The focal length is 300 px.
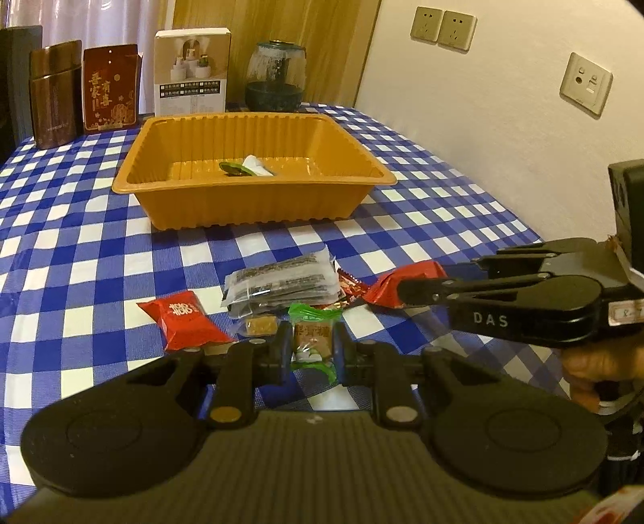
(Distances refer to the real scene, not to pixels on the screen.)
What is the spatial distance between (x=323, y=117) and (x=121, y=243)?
1.076 feet

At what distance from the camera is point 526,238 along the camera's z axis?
405 mm

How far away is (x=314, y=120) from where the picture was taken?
42.0 cm

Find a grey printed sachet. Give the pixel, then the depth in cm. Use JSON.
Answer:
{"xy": [282, 281], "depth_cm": 21.3}

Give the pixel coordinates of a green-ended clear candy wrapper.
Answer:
(312, 337)

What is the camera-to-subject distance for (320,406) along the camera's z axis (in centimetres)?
17.4

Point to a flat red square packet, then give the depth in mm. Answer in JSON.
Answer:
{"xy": [183, 321], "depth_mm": 172}

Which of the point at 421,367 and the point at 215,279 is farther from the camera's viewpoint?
the point at 215,279

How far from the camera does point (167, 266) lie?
0.240 metres

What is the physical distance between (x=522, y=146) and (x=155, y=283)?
582 millimetres

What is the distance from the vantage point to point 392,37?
23.37 inches

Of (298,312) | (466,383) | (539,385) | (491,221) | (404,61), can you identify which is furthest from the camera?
(404,61)

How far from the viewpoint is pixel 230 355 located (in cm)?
8.8

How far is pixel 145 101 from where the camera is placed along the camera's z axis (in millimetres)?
508

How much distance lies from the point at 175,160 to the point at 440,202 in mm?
397

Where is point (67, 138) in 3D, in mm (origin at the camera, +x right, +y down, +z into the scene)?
(-450, -213, 378)

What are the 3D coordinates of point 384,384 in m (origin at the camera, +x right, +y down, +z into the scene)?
(0.019, 0.034, 0.073)

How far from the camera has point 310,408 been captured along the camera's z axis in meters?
0.172

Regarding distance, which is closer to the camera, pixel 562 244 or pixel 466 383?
pixel 466 383

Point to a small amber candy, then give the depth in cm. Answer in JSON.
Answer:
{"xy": [261, 325], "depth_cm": 18.9}

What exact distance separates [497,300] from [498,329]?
0.056ft
